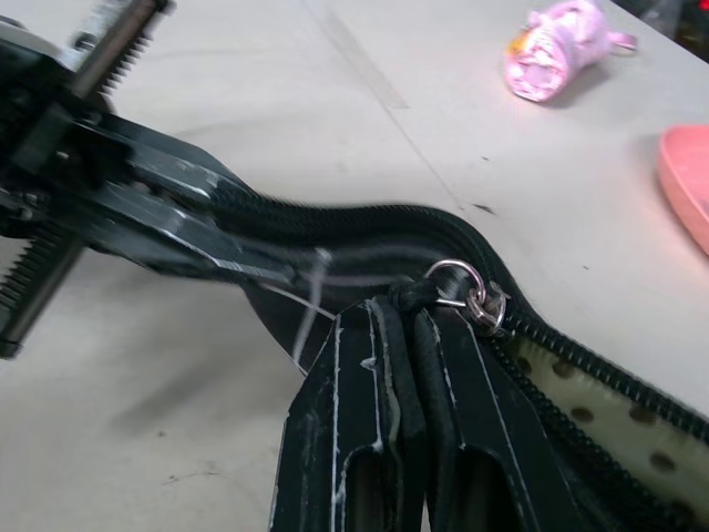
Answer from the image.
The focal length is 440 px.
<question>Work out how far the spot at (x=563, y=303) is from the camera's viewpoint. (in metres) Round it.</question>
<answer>About 0.25 metres.</answer>
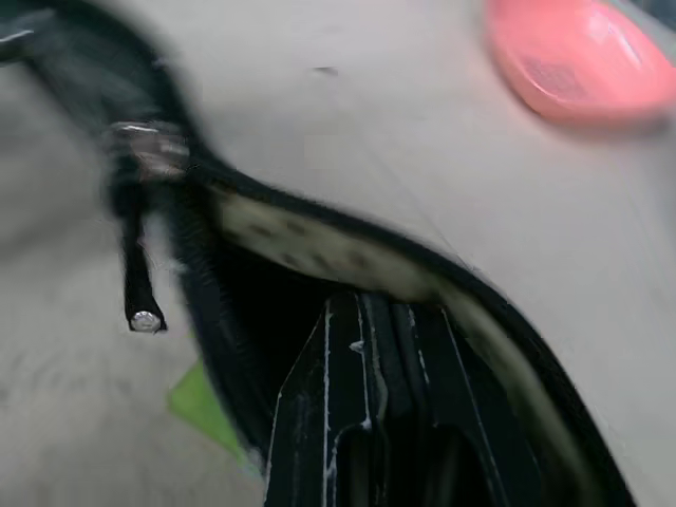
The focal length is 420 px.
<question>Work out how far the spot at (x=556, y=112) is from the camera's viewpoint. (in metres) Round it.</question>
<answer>About 0.28 metres.</answer>
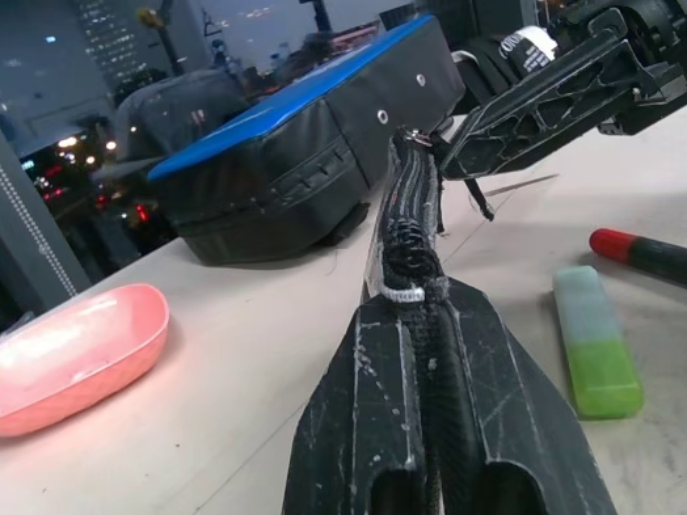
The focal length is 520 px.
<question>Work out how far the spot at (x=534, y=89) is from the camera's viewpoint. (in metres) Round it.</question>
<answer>About 0.17 metres.</answer>
